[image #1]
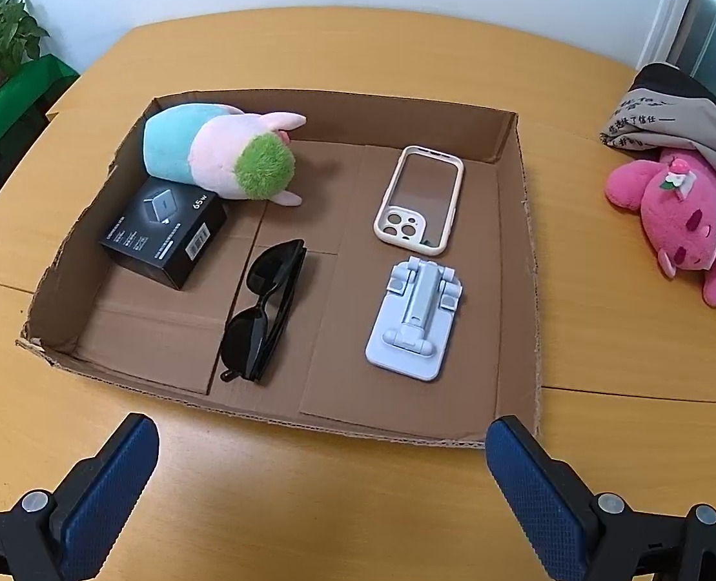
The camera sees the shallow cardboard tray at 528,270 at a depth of 31.7 cm.
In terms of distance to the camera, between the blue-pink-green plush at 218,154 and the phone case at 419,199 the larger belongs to the phone case.
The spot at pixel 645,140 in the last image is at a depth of 45.1 cm.
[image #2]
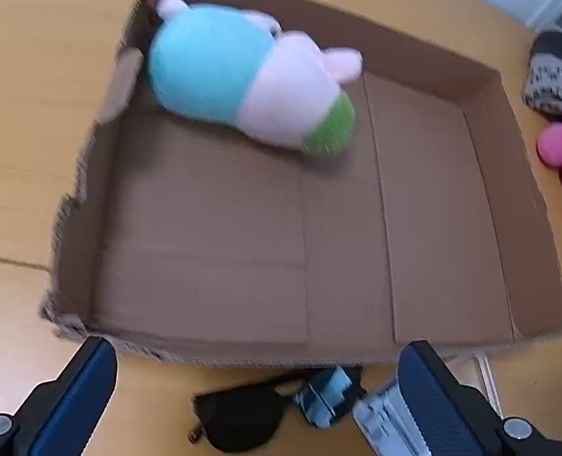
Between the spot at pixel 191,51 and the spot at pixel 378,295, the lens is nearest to the spot at pixel 191,51.
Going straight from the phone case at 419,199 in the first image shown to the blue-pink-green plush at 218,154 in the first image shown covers 22.2 cm.
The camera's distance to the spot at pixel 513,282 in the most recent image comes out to 36.3 cm.
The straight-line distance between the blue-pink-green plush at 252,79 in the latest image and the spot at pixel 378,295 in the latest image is 19.4 cm.
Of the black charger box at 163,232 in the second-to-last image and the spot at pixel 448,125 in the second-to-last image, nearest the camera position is the black charger box at 163,232 in the second-to-last image.
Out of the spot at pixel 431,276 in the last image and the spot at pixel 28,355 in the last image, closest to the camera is the spot at pixel 28,355 in the last image.
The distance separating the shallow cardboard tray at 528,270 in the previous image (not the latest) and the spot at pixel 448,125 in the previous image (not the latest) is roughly 21.3 cm.
